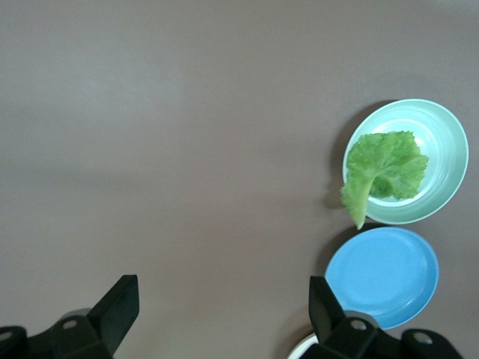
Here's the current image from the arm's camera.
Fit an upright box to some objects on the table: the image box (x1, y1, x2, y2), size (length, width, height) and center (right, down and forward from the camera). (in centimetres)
- light green bowl: [343, 99, 469, 224]; [18.9, 18.5, 2.6]; [26.6, -2.9, 46.2] cm

